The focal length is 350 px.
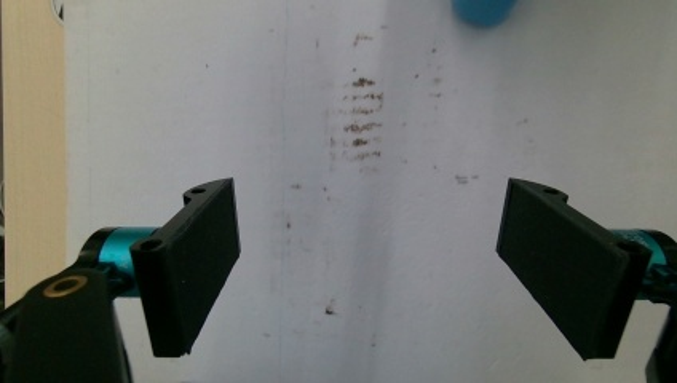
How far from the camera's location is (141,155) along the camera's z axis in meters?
0.294

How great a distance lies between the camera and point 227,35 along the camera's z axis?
0.913 feet

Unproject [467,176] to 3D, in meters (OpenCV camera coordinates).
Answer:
(0.094, -0.011, 0.255)

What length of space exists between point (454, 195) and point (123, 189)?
27.5 centimetres

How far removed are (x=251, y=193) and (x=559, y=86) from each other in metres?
0.242

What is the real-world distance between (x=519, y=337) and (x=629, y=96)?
0.612ft

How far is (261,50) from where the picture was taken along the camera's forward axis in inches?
10.81

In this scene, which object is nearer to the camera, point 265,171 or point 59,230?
point 265,171

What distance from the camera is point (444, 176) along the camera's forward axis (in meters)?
0.257

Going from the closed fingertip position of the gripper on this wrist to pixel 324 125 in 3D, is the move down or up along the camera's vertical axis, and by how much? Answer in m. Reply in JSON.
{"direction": "up", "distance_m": 0.059}

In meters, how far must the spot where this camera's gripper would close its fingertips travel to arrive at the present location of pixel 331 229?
0.160

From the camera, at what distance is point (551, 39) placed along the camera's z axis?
242 mm

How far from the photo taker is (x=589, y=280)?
7.2 centimetres

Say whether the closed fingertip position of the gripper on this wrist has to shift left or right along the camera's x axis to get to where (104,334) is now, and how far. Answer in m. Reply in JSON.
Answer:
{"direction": "left", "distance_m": 0.046}

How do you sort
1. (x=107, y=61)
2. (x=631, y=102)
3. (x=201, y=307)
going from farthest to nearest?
(x=107, y=61) > (x=631, y=102) > (x=201, y=307)

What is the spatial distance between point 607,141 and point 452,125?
0.106 meters

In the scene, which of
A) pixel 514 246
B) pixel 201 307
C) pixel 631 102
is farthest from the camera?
pixel 631 102

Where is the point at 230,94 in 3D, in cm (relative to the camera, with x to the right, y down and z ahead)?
(-8.7, -7.8, 28.0)

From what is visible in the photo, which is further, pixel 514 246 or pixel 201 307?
pixel 514 246

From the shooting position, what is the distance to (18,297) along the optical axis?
1.127 feet

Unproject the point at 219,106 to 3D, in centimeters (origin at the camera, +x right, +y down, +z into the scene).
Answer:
(-9.7, -7.0, 28.2)

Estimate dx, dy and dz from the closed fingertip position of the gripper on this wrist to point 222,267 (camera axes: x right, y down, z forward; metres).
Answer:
(-0.042, 0.013, -0.018)

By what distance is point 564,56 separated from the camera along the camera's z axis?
24.1 centimetres

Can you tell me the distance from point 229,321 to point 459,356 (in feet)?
0.609

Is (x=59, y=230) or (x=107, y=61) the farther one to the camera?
(x=59, y=230)

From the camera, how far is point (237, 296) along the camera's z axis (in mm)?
286

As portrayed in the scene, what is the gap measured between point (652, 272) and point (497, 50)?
0.218 metres
